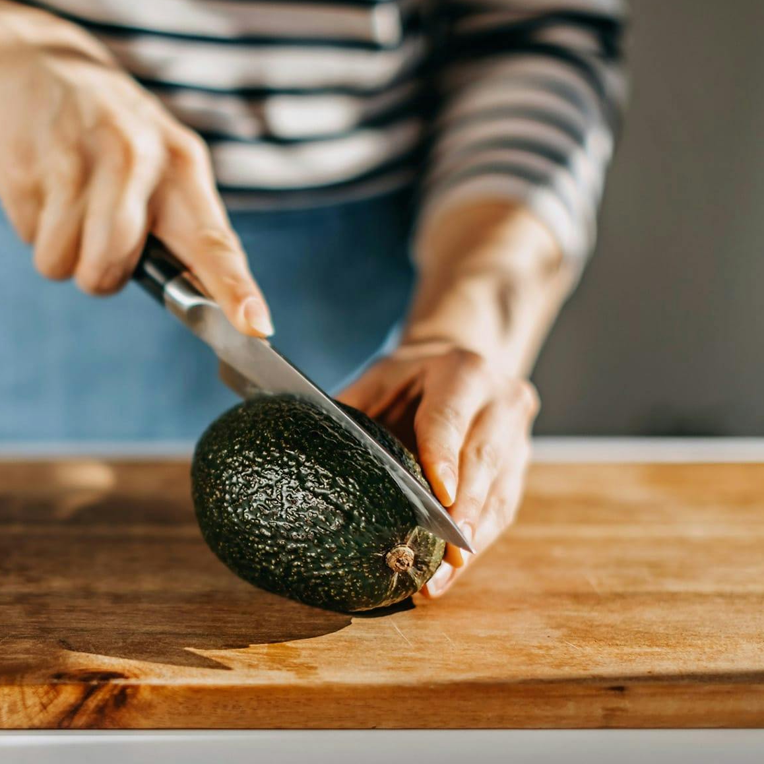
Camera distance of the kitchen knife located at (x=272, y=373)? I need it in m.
0.685 m

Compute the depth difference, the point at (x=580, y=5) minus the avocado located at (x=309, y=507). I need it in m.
0.298 m

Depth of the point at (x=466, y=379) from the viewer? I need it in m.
0.697 m

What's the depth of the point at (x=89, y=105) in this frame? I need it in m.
0.695 m

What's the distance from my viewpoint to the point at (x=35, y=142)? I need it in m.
0.696 m

